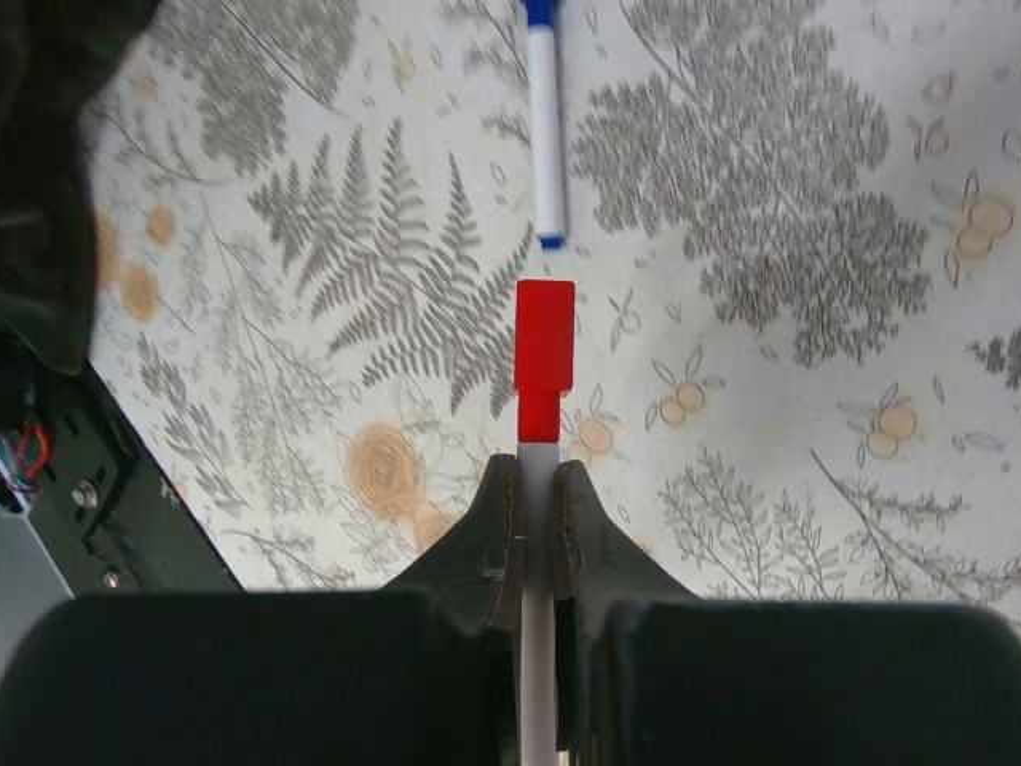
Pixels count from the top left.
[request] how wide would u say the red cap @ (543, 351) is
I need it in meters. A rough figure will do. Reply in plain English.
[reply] Side to side, the width of the red cap @ (543, 351) is about 0.01 meters.
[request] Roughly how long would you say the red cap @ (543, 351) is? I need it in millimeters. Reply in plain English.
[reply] A ruler laid along the red cap @ (543, 351) would read about 33 millimeters.
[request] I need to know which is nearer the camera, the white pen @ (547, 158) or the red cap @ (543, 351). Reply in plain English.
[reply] In the comparison between the white pen @ (547, 158) and the red cap @ (543, 351), the closer to the camera is the red cap.
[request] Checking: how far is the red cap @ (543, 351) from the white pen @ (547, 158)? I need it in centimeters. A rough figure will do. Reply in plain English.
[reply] The red cap @ (543, 351) and the white pen @ (547, 158) are 11 centimeters apart.
